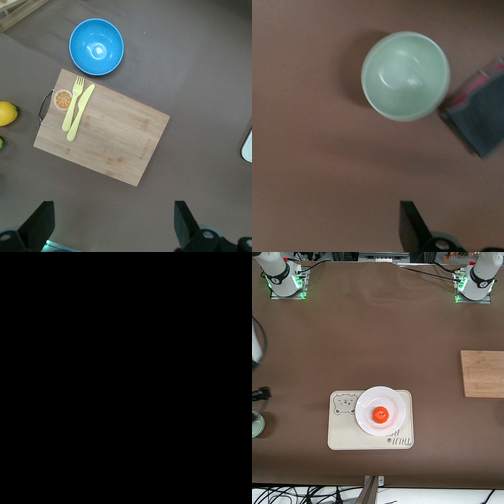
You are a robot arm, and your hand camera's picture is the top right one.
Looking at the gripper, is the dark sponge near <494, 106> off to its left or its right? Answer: right
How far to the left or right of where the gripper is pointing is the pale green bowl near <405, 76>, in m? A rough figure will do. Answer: right 0.11 metres
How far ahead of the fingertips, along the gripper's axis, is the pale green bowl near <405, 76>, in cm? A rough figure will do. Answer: 25 centimetres
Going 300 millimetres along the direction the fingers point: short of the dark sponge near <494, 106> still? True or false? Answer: false
